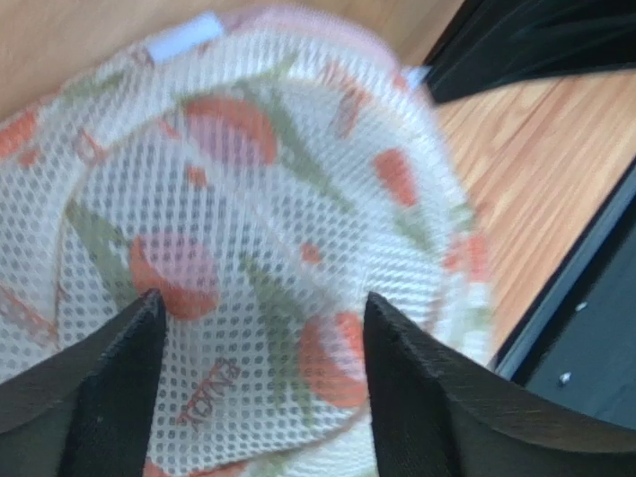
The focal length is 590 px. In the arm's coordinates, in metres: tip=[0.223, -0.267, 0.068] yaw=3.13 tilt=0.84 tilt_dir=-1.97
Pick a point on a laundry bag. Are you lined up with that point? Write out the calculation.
Laundry bag: at (224, 176)
Spot straight below the gripper: (252, 301)
Gap right in the picture ≈ -0.005 m
Gap up in the picture ≈ 0.032 m
Picture right, in the arm's axes = (cos(yaw), sin(yaw)) = (cos(3.13), sin(3.13)) = (-1.000, 0.012)
Picture up, in the arm's axes = (-sin(yaw), cos(yaw)) = (-0.012, -1.000)
Move = gap right × picture right + gap up × picture up = -0.005 × (-1.000, 0.012) + 0.032 × (-0.012, -1.000) = (0.005, -0.032) m
New position = tip + move = (0.223, -0.267) + (0.005, -0.032) = (0.228, -0.299) m
Distance to move = √(0.005² + (-0.032)²) = 0.032 m
Lined up (within 0.02 m)? 0.032 ≥ 0.02, so no
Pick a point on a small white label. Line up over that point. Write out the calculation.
Small white label: at (199, 30)
Spot straight below the gripper: (252, 301)
Gap right in the picture ≈ -0.007 m
Gap up in the picture ≈ 0.074 m
Picture right, in the arm's axes = (cos(yaw), sin(yaw)) = (cos(3.13), sin(3.13)) = (-1.000, 0.012)
Picture up, in the arm's axes = (-sin(yaw), cos(yaw)) = (-0.012, -1.000)
Move = gap right × picture right + gap up × picture up = -0.007 × (-1.000, 0.012) + 0.074 × (-0.012, -1.000) = (0.006, -0.074) m
New position = tip + move = (0.223, -0.267) + (0.006, -0.074) = (0.229, -0.341) m
Distance to move = √(0.006² + (-0.074)²) = 0.074 m
Already lined up (within 0.02 m)? 0.074 ≥ 0.02, so no
